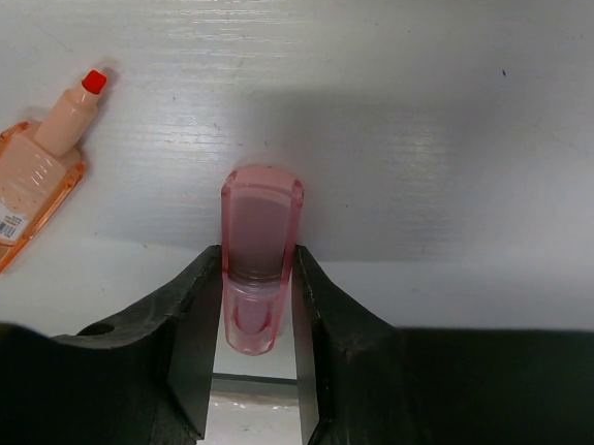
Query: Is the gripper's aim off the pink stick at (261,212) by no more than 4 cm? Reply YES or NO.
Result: YES
